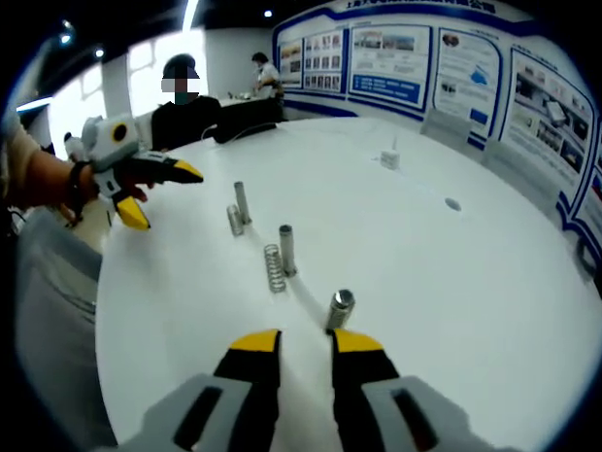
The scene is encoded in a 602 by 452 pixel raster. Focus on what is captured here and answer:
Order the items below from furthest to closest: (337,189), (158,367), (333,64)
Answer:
1. (333,64)
2. (337,189)
3. (158,367)

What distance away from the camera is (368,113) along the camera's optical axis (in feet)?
7.453

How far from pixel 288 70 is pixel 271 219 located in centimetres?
433.1

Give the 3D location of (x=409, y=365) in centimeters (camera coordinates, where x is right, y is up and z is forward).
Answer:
(9.0, -11.6, 12.3)

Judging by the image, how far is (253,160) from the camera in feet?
1.427

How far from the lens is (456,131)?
122.9cm

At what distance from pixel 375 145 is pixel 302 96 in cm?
350.7

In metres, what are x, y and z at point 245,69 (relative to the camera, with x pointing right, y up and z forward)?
(-1.239, 3.421, 3.362)

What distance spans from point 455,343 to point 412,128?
2.352m

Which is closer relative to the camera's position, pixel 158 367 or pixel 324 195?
pixel 158 367

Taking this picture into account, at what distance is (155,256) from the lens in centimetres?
21.6

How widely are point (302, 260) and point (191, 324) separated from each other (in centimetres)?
13.2

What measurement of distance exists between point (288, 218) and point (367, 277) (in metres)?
0.129

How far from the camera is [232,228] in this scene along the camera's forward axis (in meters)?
0.253

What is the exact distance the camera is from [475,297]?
0.535ft

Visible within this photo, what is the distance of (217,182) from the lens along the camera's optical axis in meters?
0.361

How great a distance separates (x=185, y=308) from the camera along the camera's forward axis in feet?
0.544

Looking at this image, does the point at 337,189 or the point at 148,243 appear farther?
the point at 337,189

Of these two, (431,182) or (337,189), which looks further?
(431,182)

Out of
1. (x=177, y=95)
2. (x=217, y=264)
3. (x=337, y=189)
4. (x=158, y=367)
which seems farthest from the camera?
(x=177, y=95)

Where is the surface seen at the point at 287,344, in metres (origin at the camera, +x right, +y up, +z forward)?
(-0.011, -0.096, 0.146)

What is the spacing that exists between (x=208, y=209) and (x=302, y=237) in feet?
0.517

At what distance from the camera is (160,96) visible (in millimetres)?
2813
